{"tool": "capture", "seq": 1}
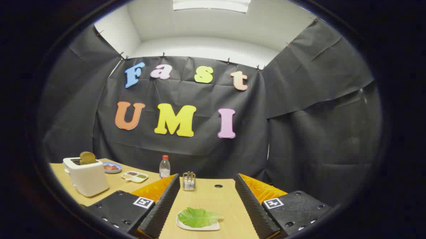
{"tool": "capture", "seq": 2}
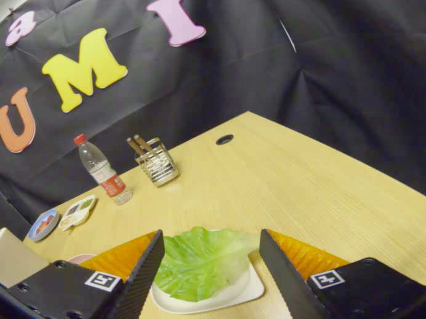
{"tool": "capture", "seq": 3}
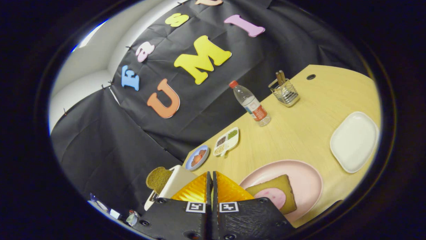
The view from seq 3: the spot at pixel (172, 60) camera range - 29 inches.
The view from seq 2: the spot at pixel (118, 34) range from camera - 24 inches.
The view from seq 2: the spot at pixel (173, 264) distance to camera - 9 inches.
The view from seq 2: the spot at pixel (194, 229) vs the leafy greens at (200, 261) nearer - The leafy greens at (200, 261).
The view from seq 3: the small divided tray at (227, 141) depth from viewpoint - 22 inches.
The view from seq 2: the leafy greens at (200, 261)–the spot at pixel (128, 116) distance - 29 inches.
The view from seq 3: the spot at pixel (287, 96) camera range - 14 inches.
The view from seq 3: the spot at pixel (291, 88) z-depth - 14 inches.
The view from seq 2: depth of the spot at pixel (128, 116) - 30 inches.
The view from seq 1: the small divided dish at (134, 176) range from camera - 21 inches.
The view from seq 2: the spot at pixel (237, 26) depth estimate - 26 inches.
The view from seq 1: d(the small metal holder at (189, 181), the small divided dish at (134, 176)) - 15 inches.
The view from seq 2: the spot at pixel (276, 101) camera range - 32 inches.
